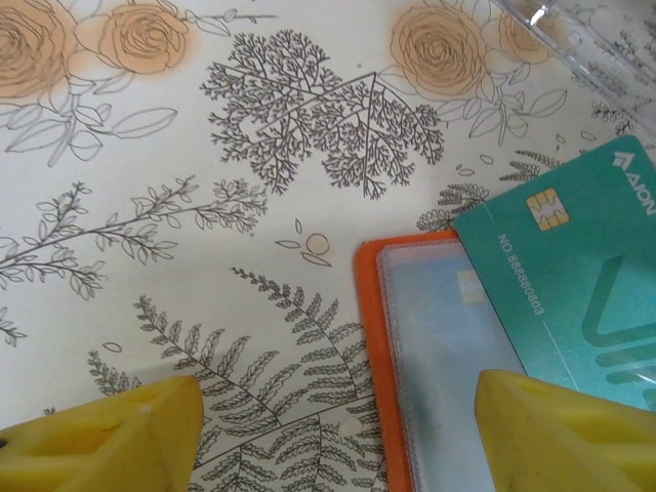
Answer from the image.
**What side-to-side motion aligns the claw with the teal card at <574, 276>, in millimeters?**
Right 68 millimeters.

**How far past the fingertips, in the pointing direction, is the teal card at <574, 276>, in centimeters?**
Around 3.0 centimeters.

